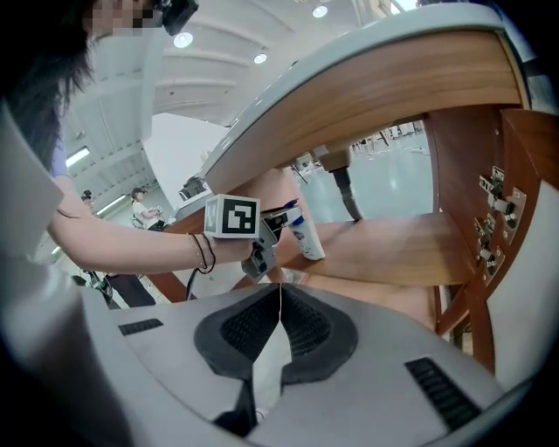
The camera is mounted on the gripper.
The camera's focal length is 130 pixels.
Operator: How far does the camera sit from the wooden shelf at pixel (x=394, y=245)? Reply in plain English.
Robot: The distance from the camera to the wooden shelf at pixel (x=394, y=245) is 257 millimeters.
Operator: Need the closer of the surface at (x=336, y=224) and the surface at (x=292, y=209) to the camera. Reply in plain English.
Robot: Measured from the camera, the closer of the surface at (x=336, y=224) and the surface at (x=292, y=209) is the surface at (x=292, y=209).
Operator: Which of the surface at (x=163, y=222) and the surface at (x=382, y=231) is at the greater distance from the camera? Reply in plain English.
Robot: Comparing how far the surface at (x=163, y=222) and the surface at (x=382, y=231) are from the camera, the farther is the surface at (x=163, y=222).
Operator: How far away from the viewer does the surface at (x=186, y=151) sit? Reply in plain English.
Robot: The surface at (x=186, y=151) appears at a camera distance of 2854 millimeters.
